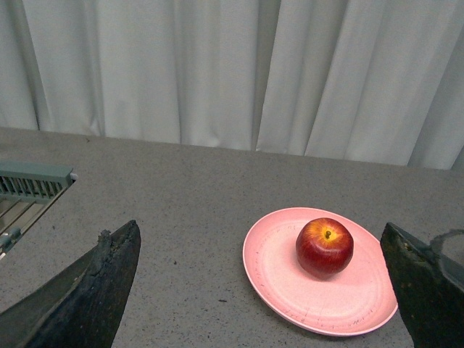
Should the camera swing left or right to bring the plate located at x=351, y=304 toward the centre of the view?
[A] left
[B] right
B
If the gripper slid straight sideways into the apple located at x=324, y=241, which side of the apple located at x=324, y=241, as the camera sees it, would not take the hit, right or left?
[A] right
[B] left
A
